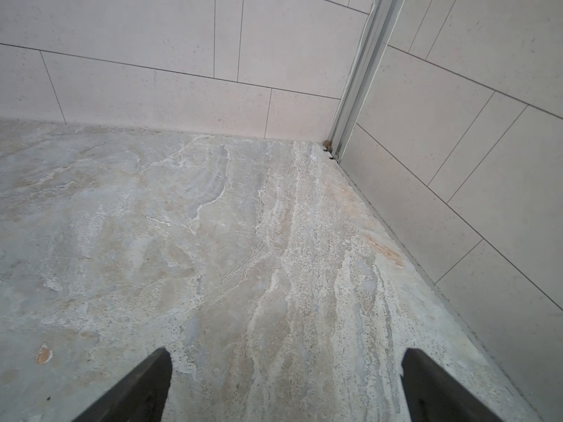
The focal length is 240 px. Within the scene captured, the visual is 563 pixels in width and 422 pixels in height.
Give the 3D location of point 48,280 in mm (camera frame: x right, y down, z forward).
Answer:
(-179, 50, 181)

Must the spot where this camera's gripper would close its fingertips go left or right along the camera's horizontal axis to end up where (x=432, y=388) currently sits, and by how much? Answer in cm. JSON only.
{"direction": "right", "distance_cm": 4.6}

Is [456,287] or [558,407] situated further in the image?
[456,287]

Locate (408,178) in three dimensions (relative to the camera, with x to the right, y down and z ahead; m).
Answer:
(0.182, -0.042, 0.338)

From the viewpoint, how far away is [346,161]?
0.458 m

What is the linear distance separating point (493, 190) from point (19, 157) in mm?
514

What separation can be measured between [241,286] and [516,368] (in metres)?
0.282

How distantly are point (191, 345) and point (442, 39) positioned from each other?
1.328 feet

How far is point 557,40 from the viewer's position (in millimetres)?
204

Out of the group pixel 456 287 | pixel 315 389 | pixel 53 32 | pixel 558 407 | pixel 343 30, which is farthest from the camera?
pixel 343 30

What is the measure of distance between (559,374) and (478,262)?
0.103m

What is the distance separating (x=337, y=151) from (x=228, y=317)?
38.4 centimetres

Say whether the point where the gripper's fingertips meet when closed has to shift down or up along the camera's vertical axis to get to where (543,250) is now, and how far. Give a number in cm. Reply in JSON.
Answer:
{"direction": "up", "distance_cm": 2.3}

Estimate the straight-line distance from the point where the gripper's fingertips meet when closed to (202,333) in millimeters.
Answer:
108

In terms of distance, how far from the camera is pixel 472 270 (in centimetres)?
25.9

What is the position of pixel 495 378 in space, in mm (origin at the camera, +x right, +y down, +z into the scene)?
(193, 140, 200)

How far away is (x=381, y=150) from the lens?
383 mm

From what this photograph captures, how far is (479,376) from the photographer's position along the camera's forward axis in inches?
7.76

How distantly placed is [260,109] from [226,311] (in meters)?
0.351

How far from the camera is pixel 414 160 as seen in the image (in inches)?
12.96

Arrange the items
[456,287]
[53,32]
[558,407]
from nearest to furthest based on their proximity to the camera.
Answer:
[558,407]
[456,287]
[53,32]

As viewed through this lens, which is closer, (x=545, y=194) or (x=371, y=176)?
(x=545, y=194)

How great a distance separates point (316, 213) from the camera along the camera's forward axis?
0.312 metres

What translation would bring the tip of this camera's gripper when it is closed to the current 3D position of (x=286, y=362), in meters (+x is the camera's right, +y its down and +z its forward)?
(0.004, 0.051, 0.081)

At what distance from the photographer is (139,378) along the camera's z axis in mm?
74

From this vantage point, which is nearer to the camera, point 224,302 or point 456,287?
point 224,302

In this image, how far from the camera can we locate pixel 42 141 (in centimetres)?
30.1
